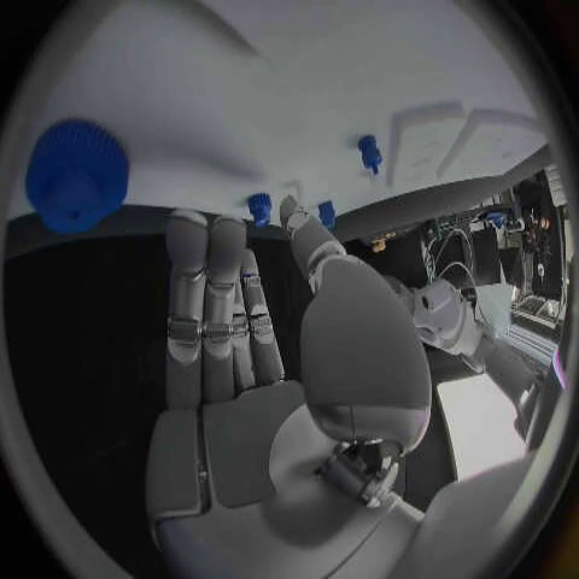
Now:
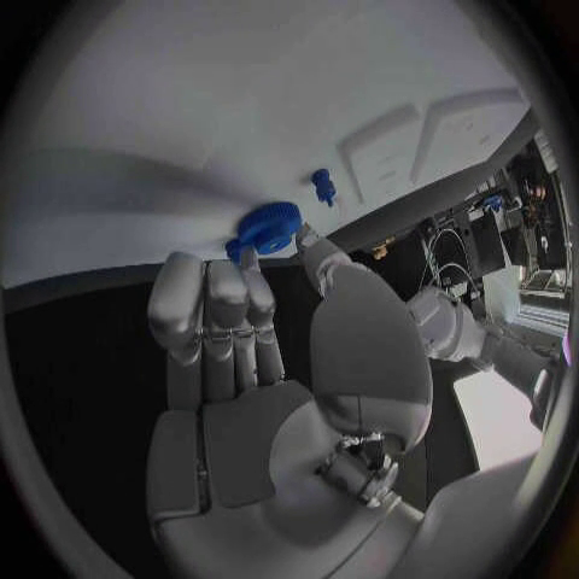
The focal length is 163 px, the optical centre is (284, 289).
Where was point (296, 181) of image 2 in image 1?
[342, 143]
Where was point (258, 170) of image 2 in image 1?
[317, 115]
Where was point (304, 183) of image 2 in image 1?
[350, 147]
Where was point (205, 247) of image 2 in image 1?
[225, 200]
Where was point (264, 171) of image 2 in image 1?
[321, 119]
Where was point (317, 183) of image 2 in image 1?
[365, 149]
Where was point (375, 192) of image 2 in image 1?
[404, 177]
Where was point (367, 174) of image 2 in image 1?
[406, 155]
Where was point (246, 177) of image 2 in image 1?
[302, 119]
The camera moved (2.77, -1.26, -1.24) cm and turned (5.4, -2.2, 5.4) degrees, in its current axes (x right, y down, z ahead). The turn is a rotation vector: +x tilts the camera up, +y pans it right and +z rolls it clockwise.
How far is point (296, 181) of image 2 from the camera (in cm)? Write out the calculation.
Same point in image 1: (342, 143)
Lens distortion: too large to triangulate
Depth ~ 10.5 cm
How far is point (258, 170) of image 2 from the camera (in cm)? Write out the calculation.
Same point in image 1: (317, 115)
Lens distortion: too large to triangulate
Depth ~ 8.4 cm
